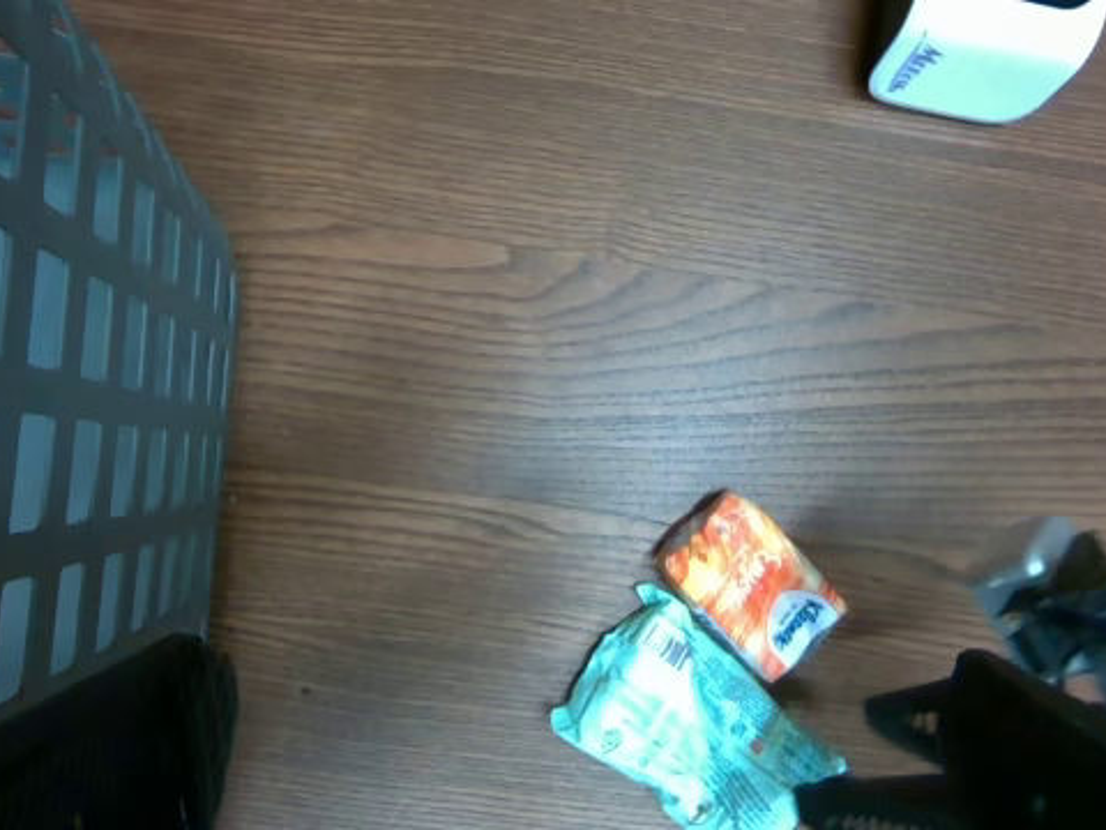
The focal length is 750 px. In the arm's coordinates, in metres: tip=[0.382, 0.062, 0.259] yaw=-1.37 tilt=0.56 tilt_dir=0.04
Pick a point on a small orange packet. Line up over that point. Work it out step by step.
Small orange packet: at (733, 566)
Going straight down, the gripper lands at: (522, 539)
Gap right in the picture ≈ 0.094 m
Gap up in the picture ≈ -0.010 m
Picture right, in the arm's axes = (cos(yaw), sin(yaw)) = (cos(-1.37), sin(-1.37)) = (0.199, -0.980)
Picture up, in the arm's axes = (-sin(yaw), cos(yaw)) = (0.980, 0.199)
Move = gap right × picture right + gap up × picture up = 0.094 × (0.199, -0.980) + (-0.010) × (0.980, 0.199) = (0.009, -0.094) m
Target = tip + move = (0.382, 0.062) + (0.009, -0.094) = (0.391, -0.032) m
Length of the move = √(0.009² + (-0.094)²) = 0.094 m
Lined up before moving (within 0.02 m)? 0.094 ≥ 0.02, so no
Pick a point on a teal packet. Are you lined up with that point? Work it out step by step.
Teal packet: at (667, 713)
Going straight down, the gripper lands at: (522, 539)
Gap right in the picture ≈ 0.064 m
Gap up in the picture ≈ -0.075 m
Picture right, in the arm's axes = (cos(yaw), sin(yaw)) = (cos(-1.37), sin(-1.37)) = (0.199, -0.980)
Picture up, in the arm's axes = (-sin(yaw), cos(yaw)) = (0.980, 0.199)
Move = gap right × picture right + gap up × picture up = 0.064 × (0.199, -0.980) + (-0.075) × (0.980, 0.199) = (-0.061, -0.078) m
Target = tip + move = (0.382, 0.062) + (-0.061, -0.078) = (0.321, -0.016) m
Length of the move = √((-0.061)² + (-0.078)²) = 0.099 m
Lined up (within 0.02 m)? 0.099 ≥ 0.02, so no
